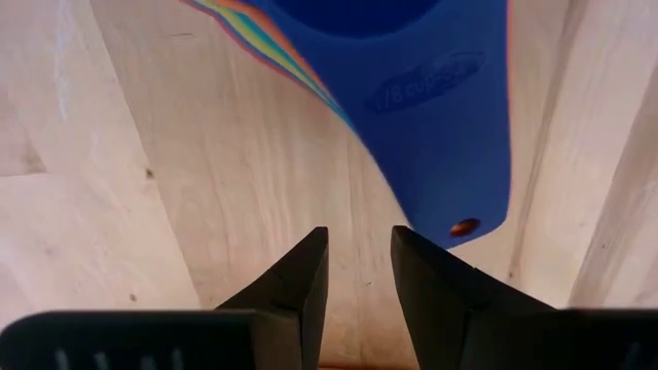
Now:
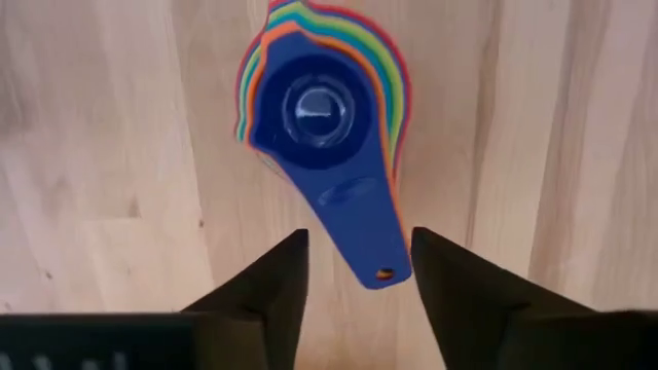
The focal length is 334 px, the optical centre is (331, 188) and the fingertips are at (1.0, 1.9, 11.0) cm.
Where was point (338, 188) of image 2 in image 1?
[405, 80]
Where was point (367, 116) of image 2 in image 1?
out of view
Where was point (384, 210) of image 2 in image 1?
[487, 121]
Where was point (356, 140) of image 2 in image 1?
out of view
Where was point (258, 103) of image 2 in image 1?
out of view
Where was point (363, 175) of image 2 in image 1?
[461, 50]
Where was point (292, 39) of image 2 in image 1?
out of view
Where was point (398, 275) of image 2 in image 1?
[484, 226]
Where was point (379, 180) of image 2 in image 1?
[491, 61]
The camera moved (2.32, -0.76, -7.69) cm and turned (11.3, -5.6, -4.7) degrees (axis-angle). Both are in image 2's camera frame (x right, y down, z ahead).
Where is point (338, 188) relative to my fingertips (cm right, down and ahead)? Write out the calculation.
Same point in image 1: (405, 80)
Lens distortion: small
Without the rotation = (405, 80) rotated by (-11.3, 5.6, 4.7) degrees = (442, 155)
Parallax in x = 442 - 338 = 104 px
Pixels from centre = 442 - 331 = 111 px
Depth = (focal length · move right - pixels from centre · move ahead) / parallax = (334 · 2.32 - 111 · (-7.69)) / 104 = (774.88 - (-853.59)) / 104 = 1628.47 / 104 = 15.7 cm
Right of the camera = (x - centre x) · depth / focal length = (338 - 331) · 15.7 / 334 = 0.3 cm
Down from the camera = (y - centre y) · depth / focal length = (188 - 188) · 15.7 / 334 = 0.0 cm
From the fingertips = (right, down, depth) - fingertips = (0.3, 0.0, 15.7) - (1.0, 1.9, 11.0) = (-0.7, -1.9, 4.7) cm
Would the fingertips close on that exact spot? no
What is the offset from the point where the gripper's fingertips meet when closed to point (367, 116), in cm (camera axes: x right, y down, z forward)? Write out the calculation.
Same point in image 1: out of view, so can't triangulate
Depth ≈ 14.5 cm
Right of the camera = (x - centre x) · depth / focal length = (367 - 331) · 14.5 / 334 = 1.6 cm
Down from the camera = (y - centre y) · depth / focal length = (116 - 188) · 14.5 / 334 = -3.1 cm
From the fingertips = (right, down, depth) - fingertips = (1.6, -3.1, 14.5) - (1.0, 1.9, 11.0) = (0.6, -5.0, 3.5) cm
Would the fingertips close on that exact spot? no
